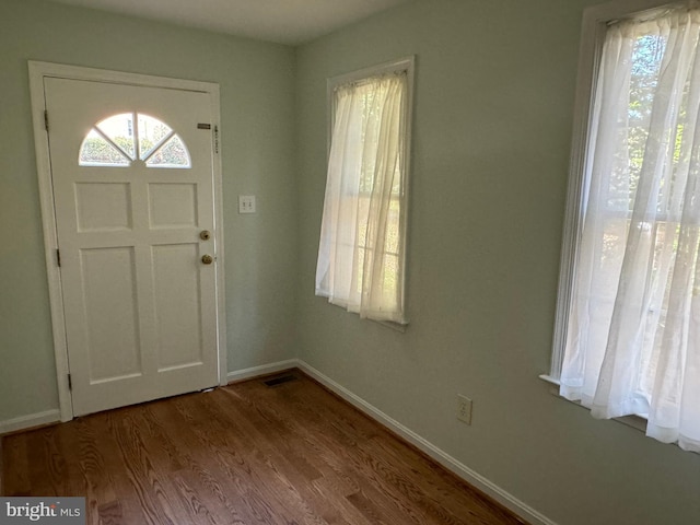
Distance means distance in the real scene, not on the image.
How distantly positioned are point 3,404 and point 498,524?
102 inches

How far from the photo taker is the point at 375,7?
2398 millimetres

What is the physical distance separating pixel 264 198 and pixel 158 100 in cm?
88

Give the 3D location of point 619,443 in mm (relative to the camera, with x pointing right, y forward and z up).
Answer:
(926, 1611, -621)

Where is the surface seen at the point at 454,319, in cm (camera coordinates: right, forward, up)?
(49, 221, -27)

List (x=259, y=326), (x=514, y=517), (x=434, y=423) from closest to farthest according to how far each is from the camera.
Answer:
(x=514, y=517) < (x=434, y=423) < (x=259, y=326)

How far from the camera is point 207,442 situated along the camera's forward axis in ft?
8.37

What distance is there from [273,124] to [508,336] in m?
2.12

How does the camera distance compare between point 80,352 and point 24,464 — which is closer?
point 24,464

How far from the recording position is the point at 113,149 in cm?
265

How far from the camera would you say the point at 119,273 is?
9.10ft

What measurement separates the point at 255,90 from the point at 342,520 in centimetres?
255

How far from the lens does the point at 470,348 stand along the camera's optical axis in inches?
84.7

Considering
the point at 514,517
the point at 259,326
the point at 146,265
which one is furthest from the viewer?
the point at 259,326

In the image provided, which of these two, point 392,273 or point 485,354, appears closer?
point 485,354

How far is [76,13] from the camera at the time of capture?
2477 millimetres

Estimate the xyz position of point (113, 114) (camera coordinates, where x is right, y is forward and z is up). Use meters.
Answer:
(-1.32, 2.62, 0.83)

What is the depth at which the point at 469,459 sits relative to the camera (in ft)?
7.27

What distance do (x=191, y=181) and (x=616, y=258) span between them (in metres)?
2.35

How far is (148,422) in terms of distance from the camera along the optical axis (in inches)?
108

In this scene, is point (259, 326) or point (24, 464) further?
point (259, 326)

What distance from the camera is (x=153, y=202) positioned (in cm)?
280

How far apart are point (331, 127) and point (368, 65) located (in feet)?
1.51
